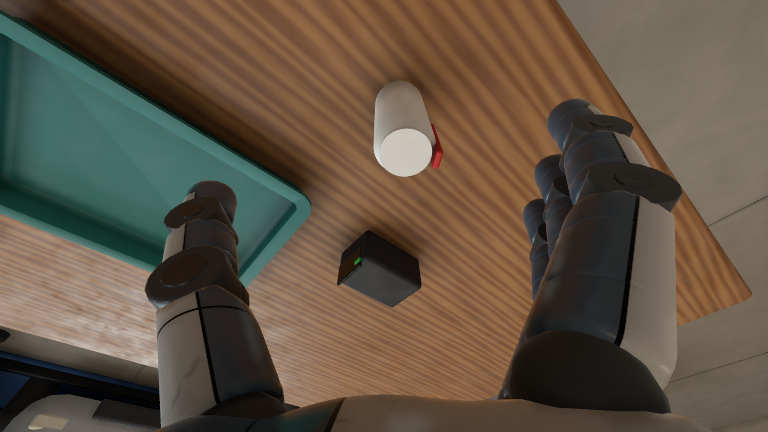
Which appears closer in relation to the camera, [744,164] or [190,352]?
[190,352]

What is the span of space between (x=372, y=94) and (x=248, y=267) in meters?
0.26

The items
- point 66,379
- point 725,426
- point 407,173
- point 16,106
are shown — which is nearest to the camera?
point 407,173

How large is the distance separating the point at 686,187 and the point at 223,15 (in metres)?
1.79

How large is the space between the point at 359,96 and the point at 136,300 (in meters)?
0.47

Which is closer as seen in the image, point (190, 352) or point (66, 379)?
point (190, 352)

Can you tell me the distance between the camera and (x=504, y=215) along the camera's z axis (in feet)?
1.19

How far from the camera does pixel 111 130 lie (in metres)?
0.29

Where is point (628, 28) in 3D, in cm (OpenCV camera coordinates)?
(75.5, -57.9, 93.1)

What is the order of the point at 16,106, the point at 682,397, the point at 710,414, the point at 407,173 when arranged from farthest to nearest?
the point at 710,414
the point at 682,397
the point at 16,106
the point at 407,173

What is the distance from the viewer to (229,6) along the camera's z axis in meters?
0.23

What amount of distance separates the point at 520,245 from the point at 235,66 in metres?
0.38

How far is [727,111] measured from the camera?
1.10 metres

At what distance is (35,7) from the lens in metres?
0.23

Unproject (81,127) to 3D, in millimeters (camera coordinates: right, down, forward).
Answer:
(-288, -84, 287)

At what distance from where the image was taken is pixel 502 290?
45.5cm

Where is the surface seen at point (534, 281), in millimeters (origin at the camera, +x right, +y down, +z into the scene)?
(56, 25, 113)

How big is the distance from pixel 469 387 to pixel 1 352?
10.595 feet

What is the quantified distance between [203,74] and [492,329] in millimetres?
539

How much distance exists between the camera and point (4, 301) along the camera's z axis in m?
0.46

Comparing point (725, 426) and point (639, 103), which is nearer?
point (639, 103)

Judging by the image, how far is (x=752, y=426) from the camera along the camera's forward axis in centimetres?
314.3

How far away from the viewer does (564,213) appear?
0.323 ft
